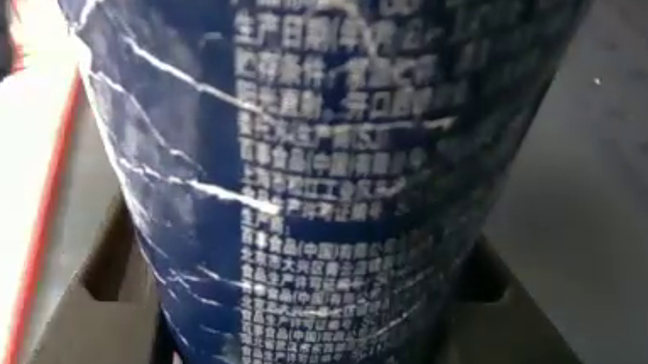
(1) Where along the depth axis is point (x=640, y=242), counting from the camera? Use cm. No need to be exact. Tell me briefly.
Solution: The range from the camera to point (x=640, y=242) is 31 cm.
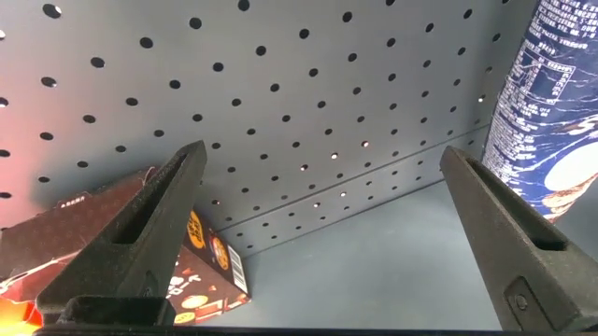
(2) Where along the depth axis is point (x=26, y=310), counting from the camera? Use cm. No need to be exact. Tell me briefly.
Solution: The range from the camera to point (x=26, y=310) is 20 cm.
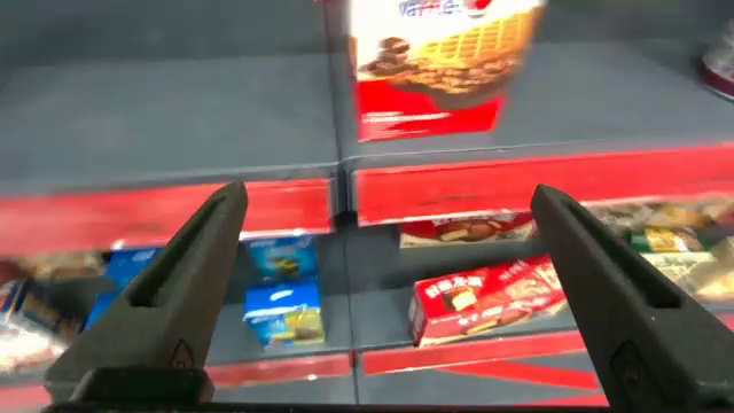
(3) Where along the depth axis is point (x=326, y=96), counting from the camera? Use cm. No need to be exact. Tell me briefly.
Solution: The range from the camera to point (x=326, y=96) is 28 cm.
